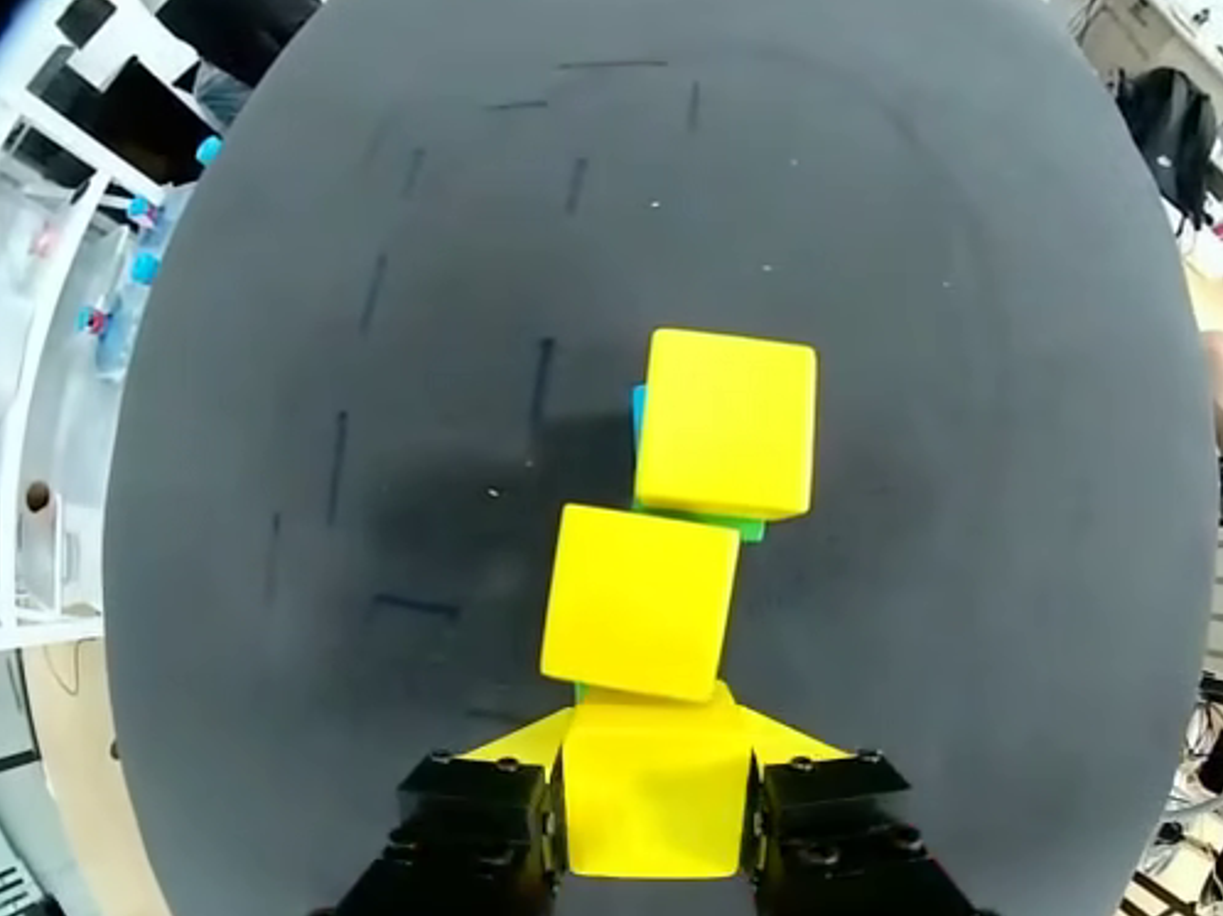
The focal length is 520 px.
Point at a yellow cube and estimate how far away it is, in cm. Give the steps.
Pixel: (730, 399)
Edge pixels: (645, 416), (811, 435)
Apparent span = √((811 − 645)² + (435 − 416)²) = 167 px
Actual span ≈ 2.9 cm
Distance = focal length × actual span / apparent span = 520 × 2.9 / 167 = 9.0 cm
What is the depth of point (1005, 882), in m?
0.163
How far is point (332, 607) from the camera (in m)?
0.178
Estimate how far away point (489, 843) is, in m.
0.061
